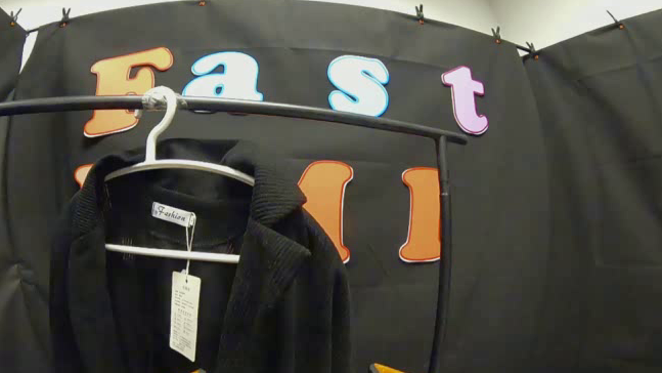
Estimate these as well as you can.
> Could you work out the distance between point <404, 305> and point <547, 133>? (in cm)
111.5 cm
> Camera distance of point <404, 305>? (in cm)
93.8 cm
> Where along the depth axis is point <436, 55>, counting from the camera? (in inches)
47.6 in
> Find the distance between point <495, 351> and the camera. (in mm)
1015 mm
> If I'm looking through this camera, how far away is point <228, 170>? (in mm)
282 mm
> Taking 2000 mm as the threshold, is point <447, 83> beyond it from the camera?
nope
